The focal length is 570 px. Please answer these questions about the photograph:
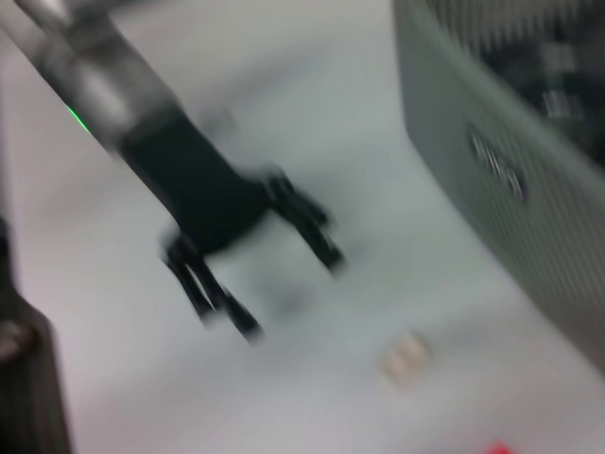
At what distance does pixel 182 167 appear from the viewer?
322 millimetres

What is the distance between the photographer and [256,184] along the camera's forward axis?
33.1cm

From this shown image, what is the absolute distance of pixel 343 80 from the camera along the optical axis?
1.779 feet

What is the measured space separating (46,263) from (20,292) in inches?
1.20

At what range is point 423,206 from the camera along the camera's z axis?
439 mm

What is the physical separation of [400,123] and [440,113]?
0.123 meters

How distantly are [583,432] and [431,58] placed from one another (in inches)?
9.16

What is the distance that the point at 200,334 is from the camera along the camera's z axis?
41.2 cm

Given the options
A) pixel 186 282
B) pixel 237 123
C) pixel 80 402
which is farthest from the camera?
pixel 237 123

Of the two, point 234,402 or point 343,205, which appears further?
point 343,205

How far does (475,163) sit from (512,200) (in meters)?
0.038

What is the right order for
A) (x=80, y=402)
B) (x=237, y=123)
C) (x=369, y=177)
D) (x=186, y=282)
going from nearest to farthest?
(x=186, y=282) < (x=80, y=402) < (x=369, y=177) < (x=237, y=123)

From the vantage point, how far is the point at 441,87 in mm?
350

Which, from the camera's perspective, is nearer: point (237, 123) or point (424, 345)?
point (424, 345)

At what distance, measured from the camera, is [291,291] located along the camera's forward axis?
41.8cm

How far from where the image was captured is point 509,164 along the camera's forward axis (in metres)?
0.309

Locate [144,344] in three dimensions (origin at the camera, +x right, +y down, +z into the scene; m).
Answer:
(-0.119, 0.083, 0.417)

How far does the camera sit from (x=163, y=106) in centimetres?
32.8

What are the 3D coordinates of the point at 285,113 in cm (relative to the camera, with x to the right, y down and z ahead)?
(-2.2, -10.9, 53.2)

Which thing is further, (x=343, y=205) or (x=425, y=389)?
(x=343, y=205)

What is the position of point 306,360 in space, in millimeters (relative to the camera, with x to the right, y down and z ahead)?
(-1, 88, 385)

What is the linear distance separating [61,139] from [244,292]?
283mm

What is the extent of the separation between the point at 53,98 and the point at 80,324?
0.295 metres
